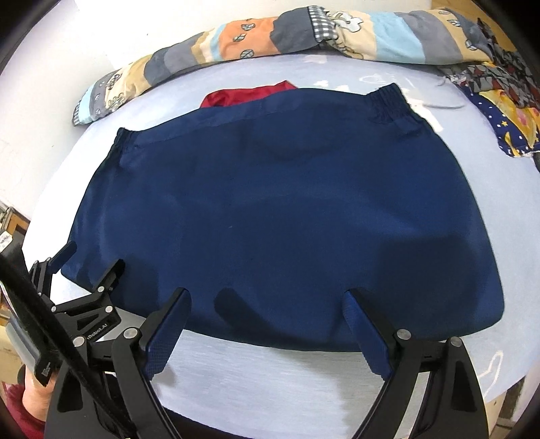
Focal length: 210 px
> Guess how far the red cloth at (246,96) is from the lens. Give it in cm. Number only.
28.1
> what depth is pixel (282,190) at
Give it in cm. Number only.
17.7
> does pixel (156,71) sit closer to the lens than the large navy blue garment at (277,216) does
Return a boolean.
false
